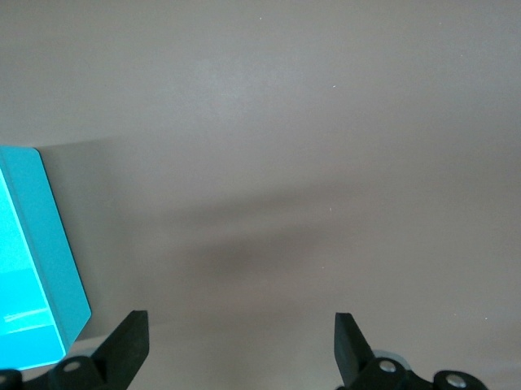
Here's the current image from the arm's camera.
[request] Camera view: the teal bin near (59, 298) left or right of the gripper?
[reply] Left, no doubt.
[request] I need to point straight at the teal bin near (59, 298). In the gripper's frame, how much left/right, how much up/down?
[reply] You'd move 292 mm left and 112 mm down.
